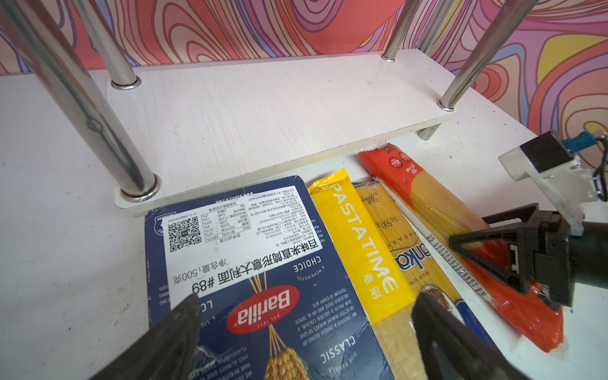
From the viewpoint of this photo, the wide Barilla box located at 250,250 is 6.6 inches away.
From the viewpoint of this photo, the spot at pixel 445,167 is 15.0 inches away.
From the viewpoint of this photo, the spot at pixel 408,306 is 8.0 inches away.
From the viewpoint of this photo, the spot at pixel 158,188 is 7.6 inches away.
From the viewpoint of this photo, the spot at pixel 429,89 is 15.9 inches away.
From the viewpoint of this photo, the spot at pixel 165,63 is 17.5 inches away.
